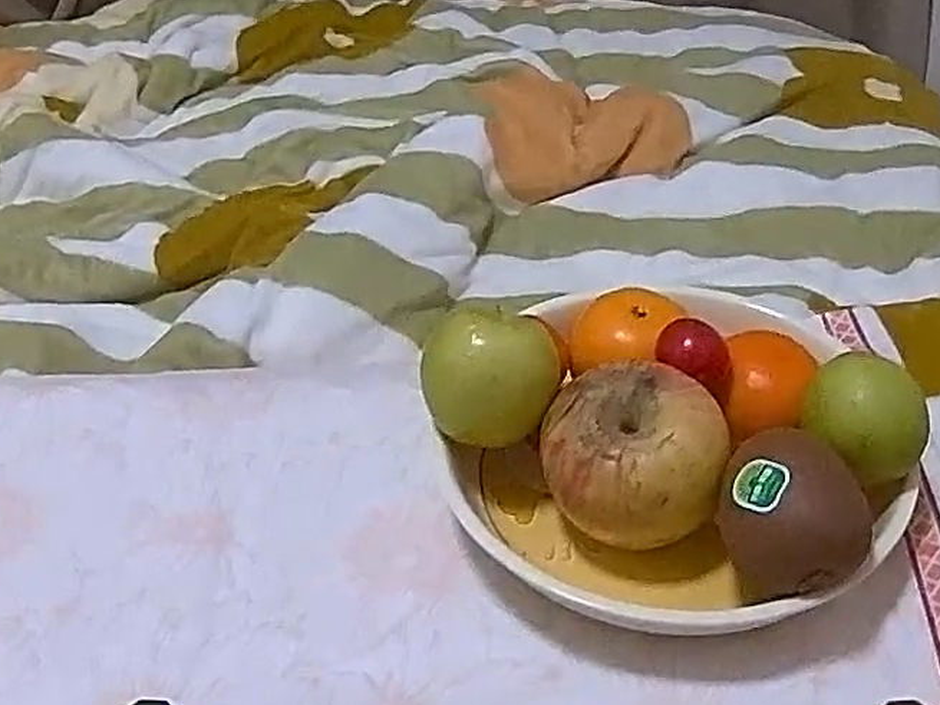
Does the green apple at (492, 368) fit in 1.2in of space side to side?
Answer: No
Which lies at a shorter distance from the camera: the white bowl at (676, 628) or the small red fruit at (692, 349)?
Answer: white bowl
